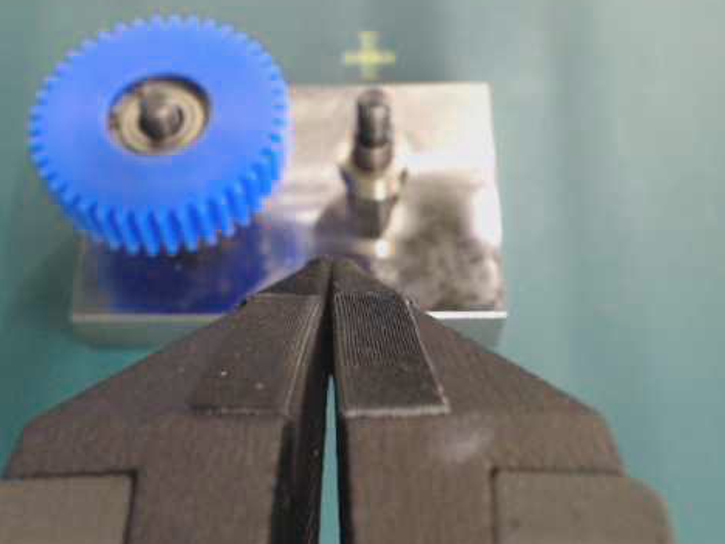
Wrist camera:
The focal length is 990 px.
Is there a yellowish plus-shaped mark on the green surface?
Yes, near the top
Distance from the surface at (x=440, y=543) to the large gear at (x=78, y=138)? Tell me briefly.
About 10.3 in.
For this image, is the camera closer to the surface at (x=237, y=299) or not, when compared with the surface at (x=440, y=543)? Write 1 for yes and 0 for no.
0
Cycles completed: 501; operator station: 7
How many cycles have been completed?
501 cycles have been completed.
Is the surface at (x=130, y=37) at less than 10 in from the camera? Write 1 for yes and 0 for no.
0
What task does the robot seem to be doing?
Assembling gears onto shafts
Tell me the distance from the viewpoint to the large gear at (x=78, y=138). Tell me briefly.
Somewhere near 12.3 in.
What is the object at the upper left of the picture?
A blue gear
